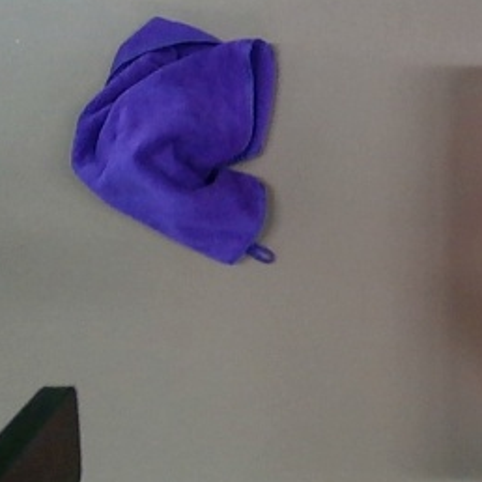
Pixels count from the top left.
1. Determine whether the cloth is narrower than 8 centimeters. Write 1 for yes and 0 for no.
0
